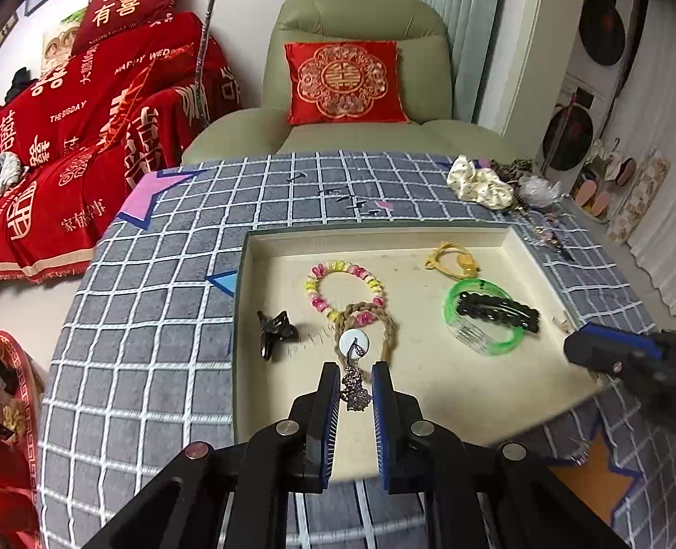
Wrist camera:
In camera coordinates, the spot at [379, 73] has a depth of 85.9 cm.
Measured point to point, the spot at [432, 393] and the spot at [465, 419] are 3.3 cm apart.
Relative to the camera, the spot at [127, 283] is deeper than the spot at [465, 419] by 7.7 cm.
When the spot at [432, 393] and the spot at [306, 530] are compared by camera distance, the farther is the spot at [432, 393].
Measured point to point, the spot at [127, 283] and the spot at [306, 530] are 28.1 cm apart.
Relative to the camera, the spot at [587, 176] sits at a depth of 147.4 cm.
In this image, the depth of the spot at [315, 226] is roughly 26.9 cm.
